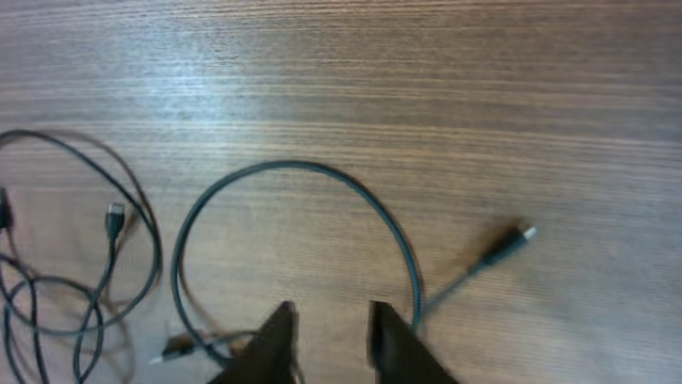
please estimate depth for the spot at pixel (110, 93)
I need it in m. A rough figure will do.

0.21 meters or so.

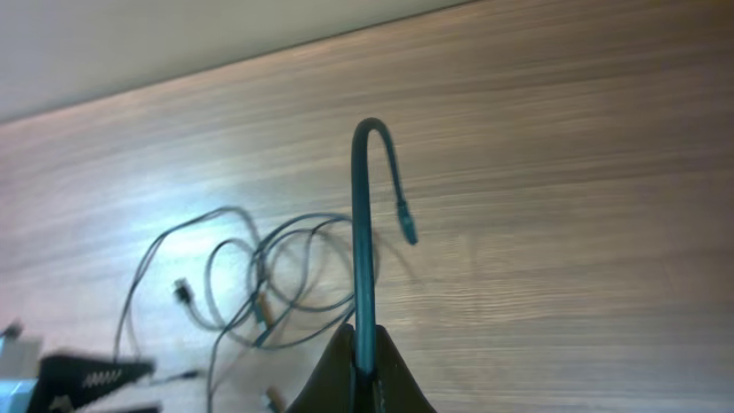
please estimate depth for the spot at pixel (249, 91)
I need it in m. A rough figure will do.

0.52 meters or so.

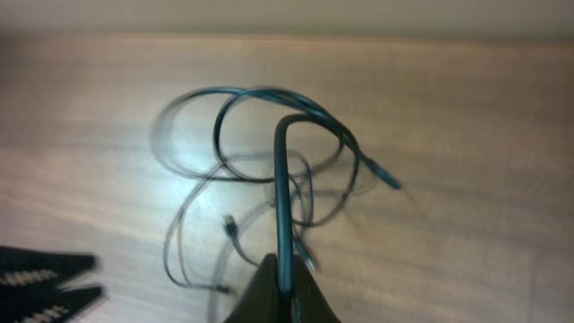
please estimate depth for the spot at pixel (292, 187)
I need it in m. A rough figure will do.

0.43 meters or so.

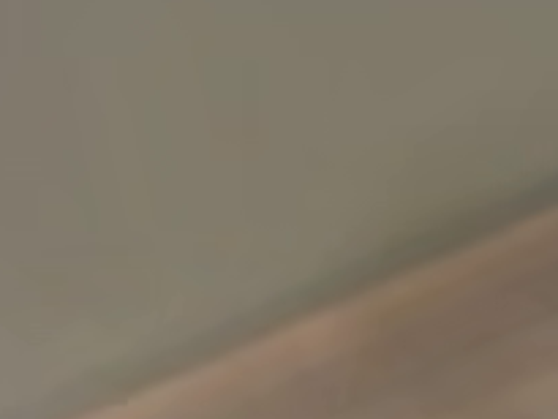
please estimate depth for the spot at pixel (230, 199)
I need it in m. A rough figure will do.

0.62 meters or so.

